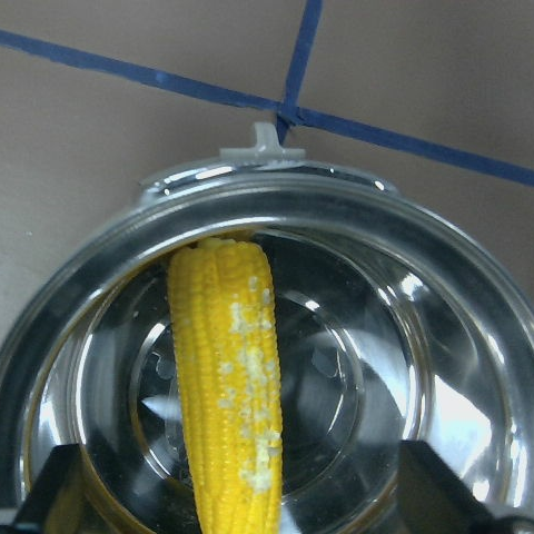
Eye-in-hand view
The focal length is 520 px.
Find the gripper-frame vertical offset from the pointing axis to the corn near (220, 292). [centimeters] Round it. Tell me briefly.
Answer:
The gripper should go 4cm up.
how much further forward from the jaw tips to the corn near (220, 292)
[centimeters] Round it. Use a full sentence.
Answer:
The remaining forward travel before the fingers are even with the corn near (220, 292) is 8cm.
